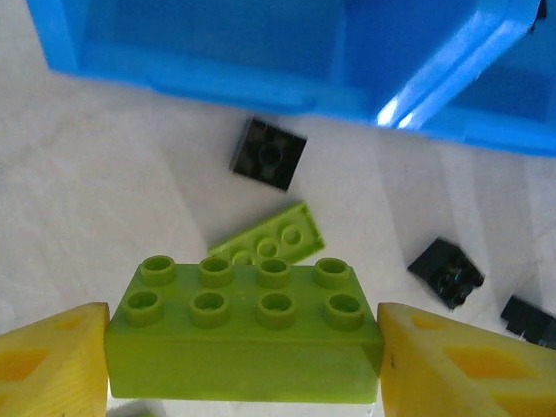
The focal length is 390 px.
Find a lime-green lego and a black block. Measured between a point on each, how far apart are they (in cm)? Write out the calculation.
Lime-green lego: pixel (271, 331), depth ~ 8.3 cm
Black block: pixel (444, 267), depth ~ 24.0 cm
Gap across the image ~ 12.1 cm
Depth gap = 24.0 - 8.3 = 15.7 cm
Total distance = sqrt(gap across the image**2 + depth gap**2) = sqrt(12.1**2 + 15.7**2) = 19.8 cm
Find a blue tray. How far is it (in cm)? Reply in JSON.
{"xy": [369, 31], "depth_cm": 19.7}
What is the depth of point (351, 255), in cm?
25.0
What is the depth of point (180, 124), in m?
0.223
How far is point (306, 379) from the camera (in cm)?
8.2
